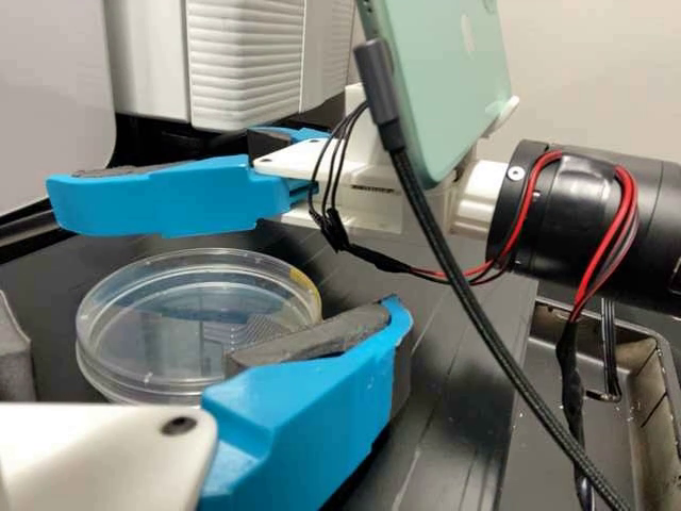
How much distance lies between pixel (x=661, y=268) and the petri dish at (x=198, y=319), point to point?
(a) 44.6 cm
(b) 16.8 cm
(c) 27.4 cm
b
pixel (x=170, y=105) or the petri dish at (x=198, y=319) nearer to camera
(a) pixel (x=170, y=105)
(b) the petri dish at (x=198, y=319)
b
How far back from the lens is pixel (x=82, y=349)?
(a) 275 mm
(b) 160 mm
b
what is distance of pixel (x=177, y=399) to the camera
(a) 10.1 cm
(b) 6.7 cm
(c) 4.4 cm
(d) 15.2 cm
d
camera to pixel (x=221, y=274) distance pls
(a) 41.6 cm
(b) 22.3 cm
b
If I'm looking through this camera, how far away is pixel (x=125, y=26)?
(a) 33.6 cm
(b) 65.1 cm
a
